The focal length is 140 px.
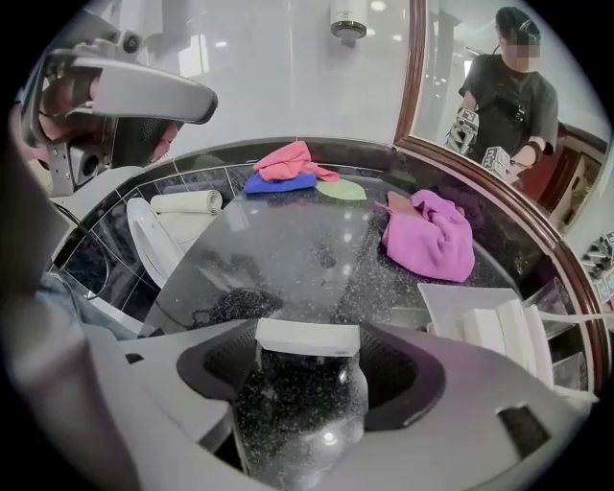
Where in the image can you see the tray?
(447,301)

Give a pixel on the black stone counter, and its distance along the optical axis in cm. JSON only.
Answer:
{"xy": [287, 250], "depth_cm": 19.1}

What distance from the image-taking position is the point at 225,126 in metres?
0.29

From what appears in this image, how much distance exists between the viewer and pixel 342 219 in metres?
0.24

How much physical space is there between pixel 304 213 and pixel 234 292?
166 millimetres

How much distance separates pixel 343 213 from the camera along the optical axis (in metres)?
0.25

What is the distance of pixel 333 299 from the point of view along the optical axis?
146 mm

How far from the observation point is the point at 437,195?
234 millimetres

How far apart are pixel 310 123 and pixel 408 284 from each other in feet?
1.22

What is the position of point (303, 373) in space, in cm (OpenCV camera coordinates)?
(-0.5, 10.6, 10.0)

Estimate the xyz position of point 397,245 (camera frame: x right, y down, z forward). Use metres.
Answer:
(0.112, -0.004, 0.168)

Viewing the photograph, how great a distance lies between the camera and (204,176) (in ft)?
1.35

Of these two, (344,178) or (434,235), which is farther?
(344,178)

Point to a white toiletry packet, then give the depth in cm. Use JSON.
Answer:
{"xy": [308, 339], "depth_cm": 7.8}

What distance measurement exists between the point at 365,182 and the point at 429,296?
31.2 centimetres

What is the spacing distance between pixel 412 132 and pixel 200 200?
2.060ft

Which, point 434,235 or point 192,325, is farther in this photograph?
point 434,235

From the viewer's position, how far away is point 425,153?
0.22 m

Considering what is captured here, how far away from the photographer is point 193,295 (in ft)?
0.47

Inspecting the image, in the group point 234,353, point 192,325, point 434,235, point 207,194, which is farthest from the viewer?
point 207,194
